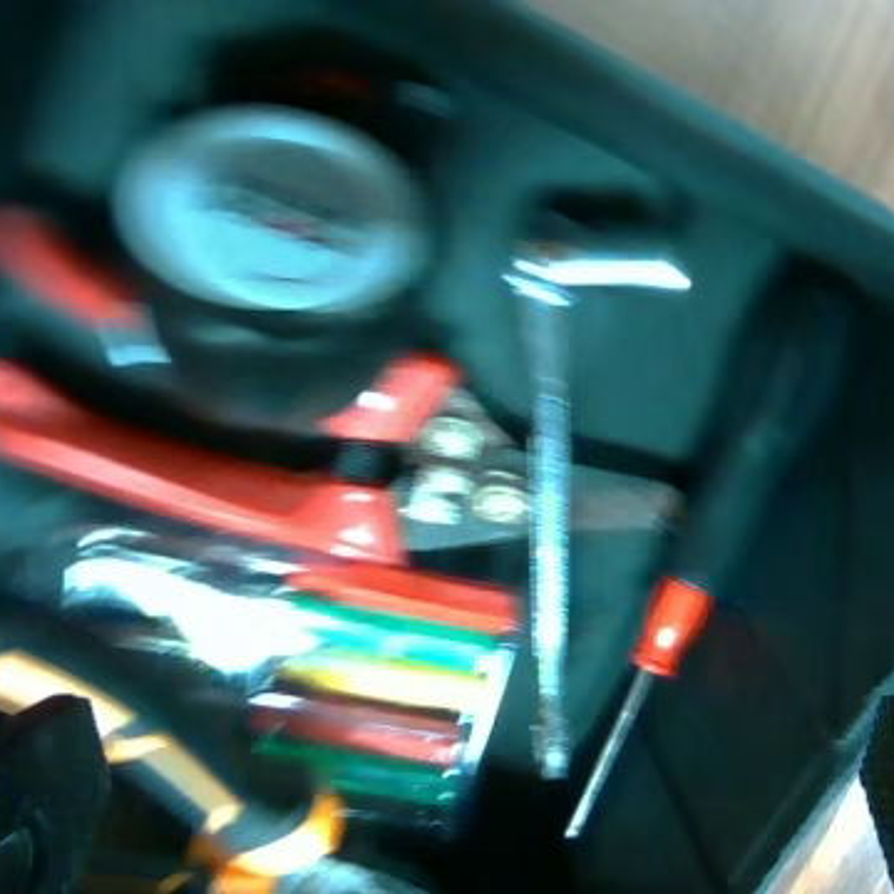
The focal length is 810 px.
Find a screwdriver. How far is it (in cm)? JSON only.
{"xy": [790, 376], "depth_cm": 18.1}
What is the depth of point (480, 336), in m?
0.18
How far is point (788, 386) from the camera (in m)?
0.18
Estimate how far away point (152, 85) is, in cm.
15.5
